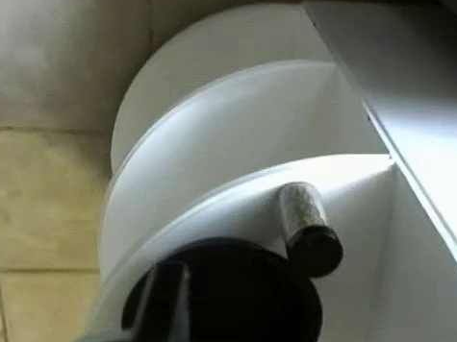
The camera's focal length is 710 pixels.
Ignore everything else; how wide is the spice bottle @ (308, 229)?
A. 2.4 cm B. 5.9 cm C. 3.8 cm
C. 3.8 cm
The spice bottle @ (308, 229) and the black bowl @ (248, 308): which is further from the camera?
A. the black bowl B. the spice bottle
A. the black bowl
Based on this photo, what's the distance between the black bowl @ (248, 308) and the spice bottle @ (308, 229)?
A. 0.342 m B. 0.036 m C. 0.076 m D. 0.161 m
D. 0.161 m
